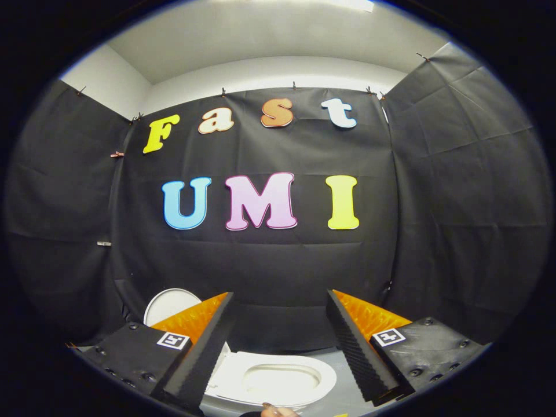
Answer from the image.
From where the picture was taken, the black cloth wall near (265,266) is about 31.8in away.
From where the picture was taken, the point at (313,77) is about 43.7in away.
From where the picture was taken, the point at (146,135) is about 42.6in away.
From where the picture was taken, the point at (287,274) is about 31.2in away.
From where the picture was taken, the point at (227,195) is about 35.2in away.
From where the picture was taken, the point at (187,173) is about 37.5in away.
